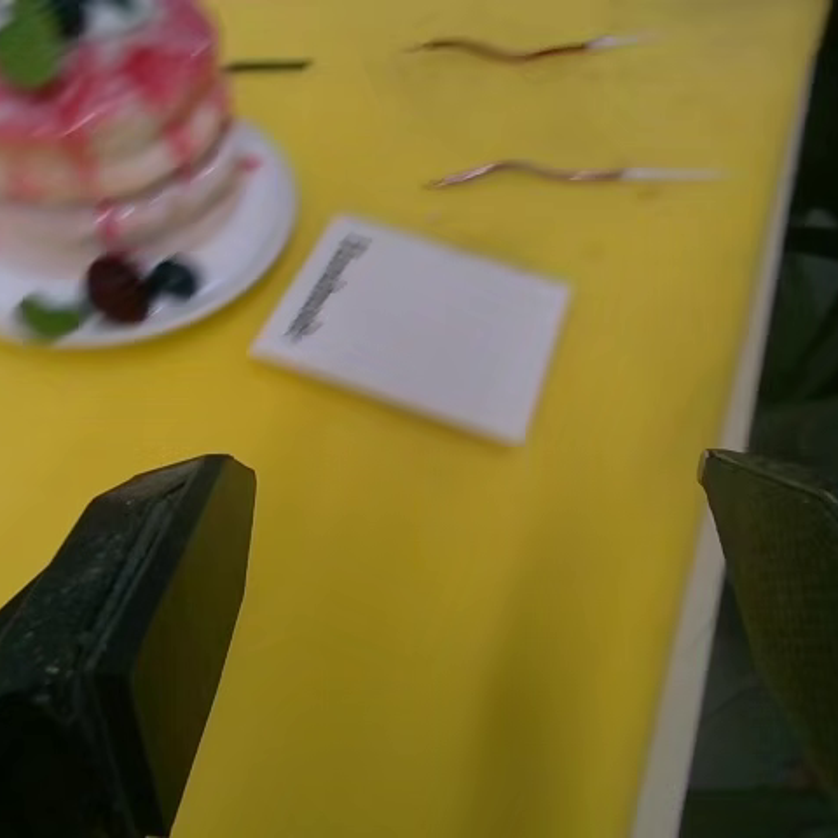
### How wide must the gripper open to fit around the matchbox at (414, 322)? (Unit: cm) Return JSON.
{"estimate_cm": 8.7}

